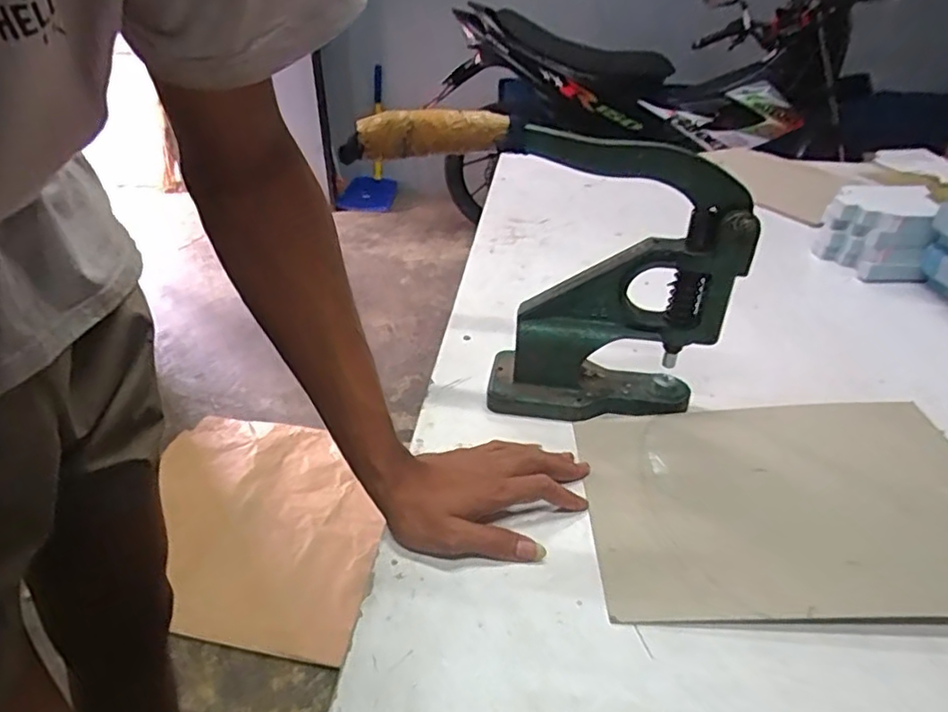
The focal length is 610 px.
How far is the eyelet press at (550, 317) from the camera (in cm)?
54.1
